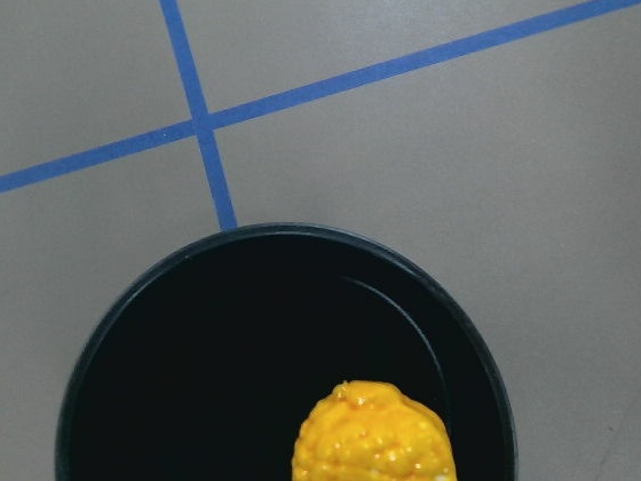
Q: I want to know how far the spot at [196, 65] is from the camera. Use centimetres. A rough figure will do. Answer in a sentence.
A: I'd say 32 centimeters.
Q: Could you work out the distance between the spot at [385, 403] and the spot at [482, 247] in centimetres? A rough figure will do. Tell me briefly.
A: Best guess: 15 centimeters.
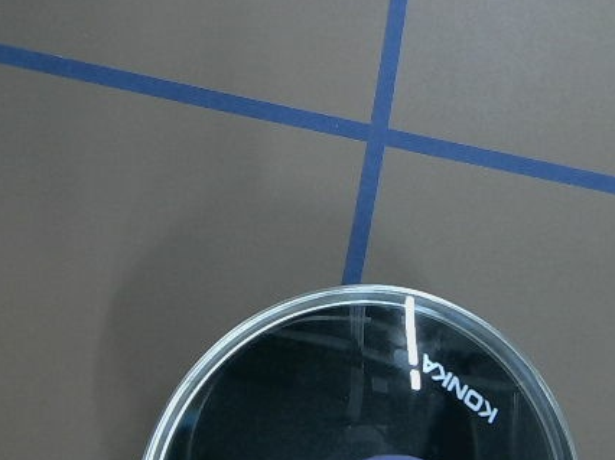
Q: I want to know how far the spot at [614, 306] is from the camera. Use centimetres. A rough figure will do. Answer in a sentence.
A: I'd say 37 centimeters.
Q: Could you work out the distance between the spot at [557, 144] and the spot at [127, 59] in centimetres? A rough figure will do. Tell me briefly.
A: Best guess: 24 centimeters.
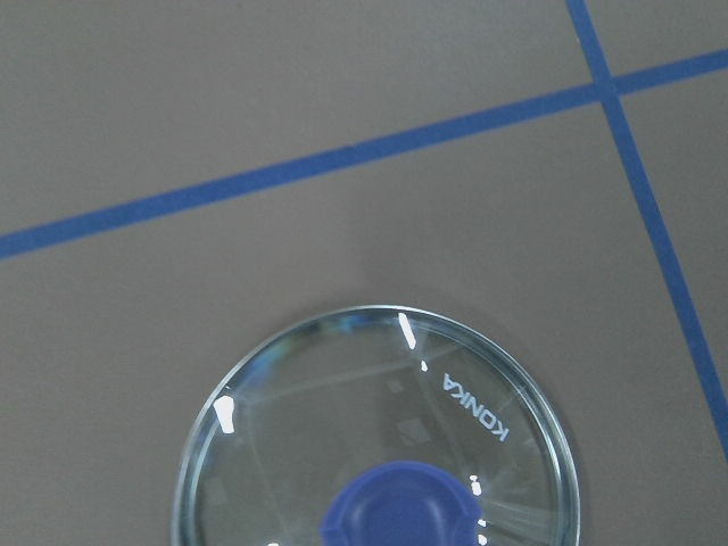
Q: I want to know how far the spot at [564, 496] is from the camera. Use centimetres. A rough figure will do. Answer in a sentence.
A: I'd say 24 centimeters.
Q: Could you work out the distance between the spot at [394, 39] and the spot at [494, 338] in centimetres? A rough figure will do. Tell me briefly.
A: Best guess: 15 centimeters.
